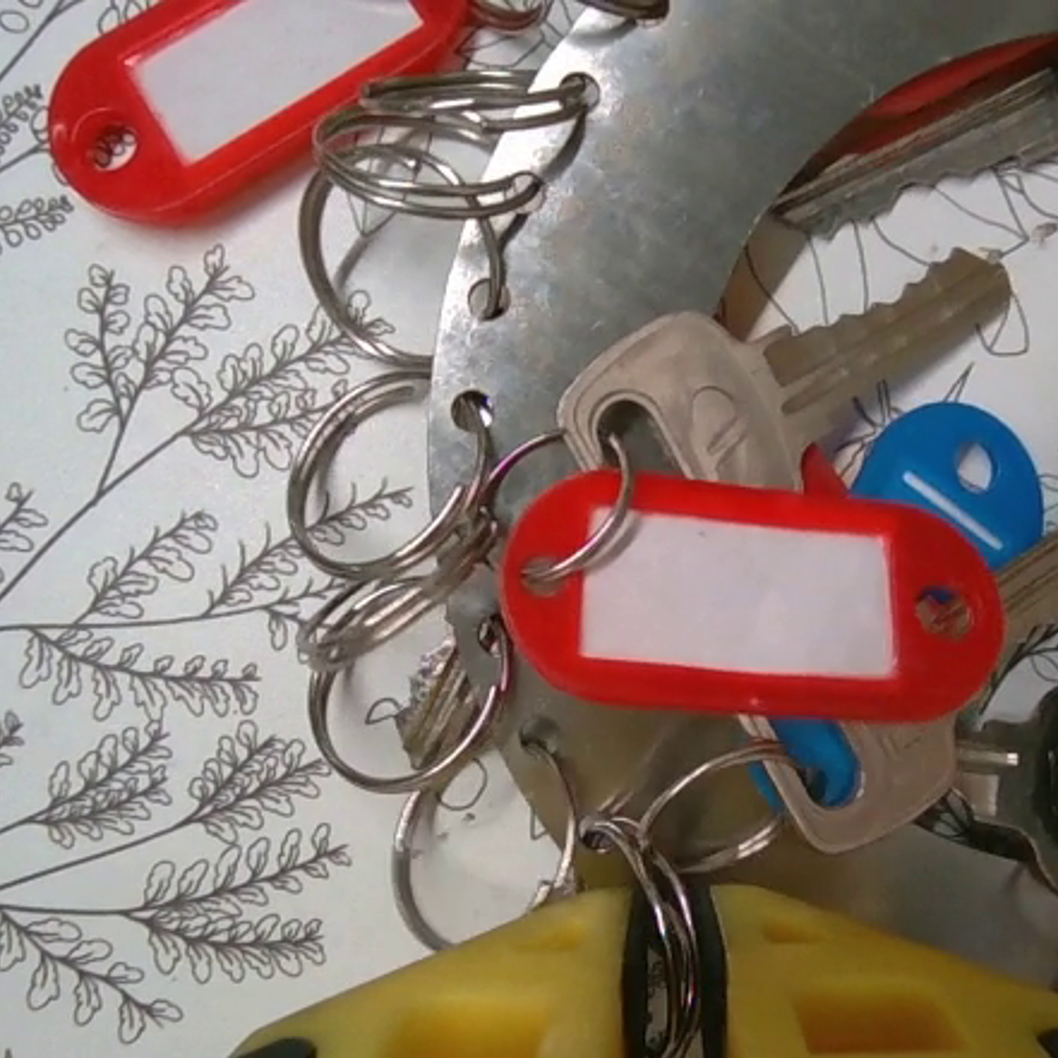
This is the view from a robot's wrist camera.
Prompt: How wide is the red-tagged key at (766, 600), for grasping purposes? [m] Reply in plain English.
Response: I'd put it at 0.021 m.

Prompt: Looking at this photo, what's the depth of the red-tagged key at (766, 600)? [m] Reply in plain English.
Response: Roughly 0.089 m.

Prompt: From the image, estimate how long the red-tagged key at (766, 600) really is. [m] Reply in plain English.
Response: Looks like 0.049 m.

